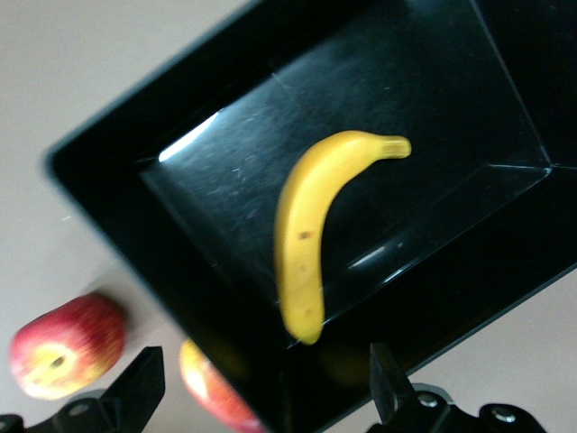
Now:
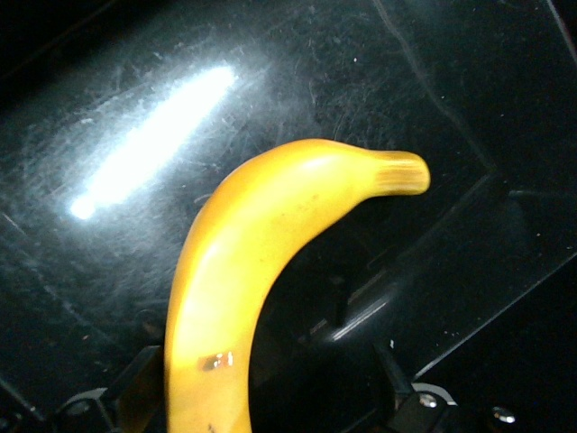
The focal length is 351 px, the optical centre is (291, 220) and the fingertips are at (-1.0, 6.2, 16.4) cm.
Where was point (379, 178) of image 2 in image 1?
[383, 149]
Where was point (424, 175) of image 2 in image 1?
[406, 148]
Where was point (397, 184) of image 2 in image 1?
[392, 152]
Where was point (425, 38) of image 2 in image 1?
[428, 75]
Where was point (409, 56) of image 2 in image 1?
[418, 85]
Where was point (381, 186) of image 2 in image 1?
[384, 153]
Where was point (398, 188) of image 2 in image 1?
[393, 154]
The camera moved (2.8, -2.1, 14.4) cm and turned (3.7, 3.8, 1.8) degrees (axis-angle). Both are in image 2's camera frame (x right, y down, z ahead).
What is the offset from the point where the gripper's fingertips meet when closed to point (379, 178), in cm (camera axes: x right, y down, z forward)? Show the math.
Same point in image 1: (383, 149)
Lens distortion: too large to triangulate
Depth ~ 14.5 cm
Right of the camera = (x - centre x) * depth / focal length = (379 - 291) * 14.5 / 351 = 3.6 cm
Down from the camera = (y - centre y) * depth / focal length = (178 - 220) * 14.5 / 351 = -1.7 cm
Offset = (right, down, depth) - fingertips = (3.6, -1.7, 14.5) - (-1.0, 6.2, 16.4) = (4.6, -7.9, -1.9) cm
Between the fingers? no
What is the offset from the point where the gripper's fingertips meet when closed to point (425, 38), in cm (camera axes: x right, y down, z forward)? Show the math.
Same point in image 1: (428, 75)
Lens distortion: small
Without the rotation = (428, 75) rotated by (-3.7, -3.8, -1.8) degrees = (395, 100)
Parallax in y = 100 - 38 = 62 px
Pixels from centre = 100 - 220 = -120 px
Depth = (focal length * move down - pixels from centre * move ahead) / parallax = (351 * (-2.1) - (-120) * 14.4) / 62 = (-737.1 - (-1728)) / 62 = 990.9 / 62 = 16.0 cm
Right of the camera = (x - centre x) * depth / focal length = (425 - 291) * 16.0 / 351 = 6.1 cm
Down from the camera = (y - centre y) * depth / focal length = (38 - 220) * 16.0 / 351 = -8.3 cm
Offset = (right, down, depth) - fingertips = (6.1, -8.3, 16.0) - (-1.0, 6.2, 16.4) = (7.1, -14.5, -0.4) cm
Between the fingers? no
